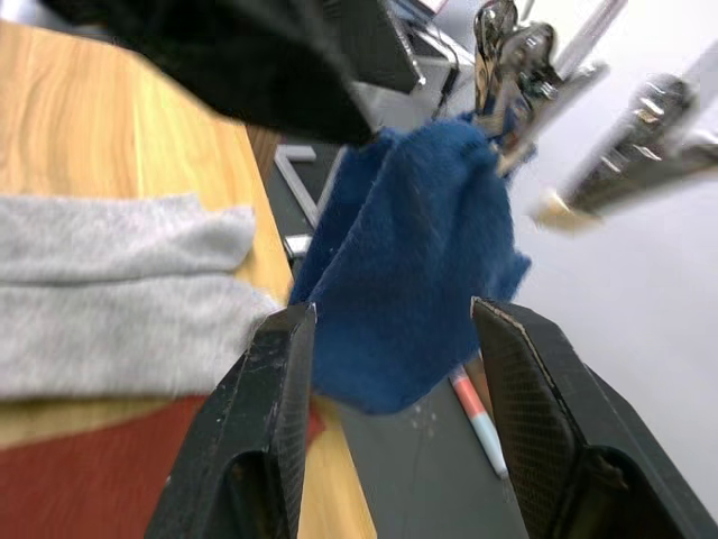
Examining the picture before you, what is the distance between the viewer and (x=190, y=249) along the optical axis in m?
0.305

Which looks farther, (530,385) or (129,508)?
(129,508)

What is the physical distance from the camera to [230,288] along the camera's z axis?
0.976ft

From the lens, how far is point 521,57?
181mm

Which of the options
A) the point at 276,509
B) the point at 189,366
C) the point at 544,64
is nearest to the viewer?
the point at 276,509

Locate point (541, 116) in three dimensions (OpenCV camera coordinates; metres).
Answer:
(0.078, -0.065, 0.186)

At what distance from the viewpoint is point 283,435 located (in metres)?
0.065

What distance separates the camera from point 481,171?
0.183m

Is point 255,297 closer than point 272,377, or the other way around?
point 272,377

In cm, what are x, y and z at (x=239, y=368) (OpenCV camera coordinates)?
(-2.0, 1.7, 7.2)

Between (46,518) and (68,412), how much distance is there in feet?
0.156

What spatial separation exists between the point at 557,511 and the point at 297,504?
41 mm

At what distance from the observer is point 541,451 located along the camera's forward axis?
6.8 cm

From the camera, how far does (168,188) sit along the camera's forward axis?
0.351 meters

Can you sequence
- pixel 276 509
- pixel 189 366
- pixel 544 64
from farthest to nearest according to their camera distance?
pixel 189 366 > pixel 544 64 > pixel 276 509

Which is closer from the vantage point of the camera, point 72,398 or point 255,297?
point 72,398

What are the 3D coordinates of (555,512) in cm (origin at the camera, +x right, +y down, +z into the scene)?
(2.9, 3.7, 6.5)

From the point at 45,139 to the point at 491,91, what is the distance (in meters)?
0.335

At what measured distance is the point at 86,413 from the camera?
217 mm

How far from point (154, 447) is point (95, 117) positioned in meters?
0.302

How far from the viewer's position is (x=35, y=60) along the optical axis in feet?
1.307

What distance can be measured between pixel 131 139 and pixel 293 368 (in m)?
0.375

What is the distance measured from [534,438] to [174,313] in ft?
0.792
